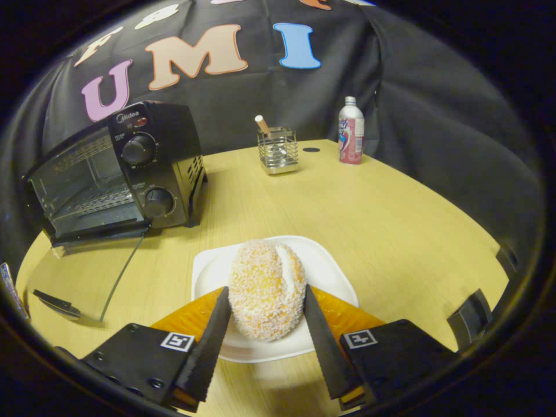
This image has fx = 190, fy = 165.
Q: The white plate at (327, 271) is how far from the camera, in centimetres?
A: 17.3
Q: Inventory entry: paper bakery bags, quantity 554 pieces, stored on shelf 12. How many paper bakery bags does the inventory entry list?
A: The entry lists 554 pieces.
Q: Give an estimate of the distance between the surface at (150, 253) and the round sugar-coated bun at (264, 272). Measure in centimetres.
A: 18.0
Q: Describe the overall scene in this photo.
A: A two-fingered gripper reaches toward a coated bun on a plate, which sits on a light wood-colored table. A toaster oven with its door open, a metal holder and a bottle are also on the table. Behind them hangs dark fabric decorated with colorful letters.
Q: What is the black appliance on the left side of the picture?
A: A toaster oven
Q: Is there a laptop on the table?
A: No, there isn't.
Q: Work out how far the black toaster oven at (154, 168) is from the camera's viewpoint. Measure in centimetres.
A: 17.4
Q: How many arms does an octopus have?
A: An octopus has eight arms.
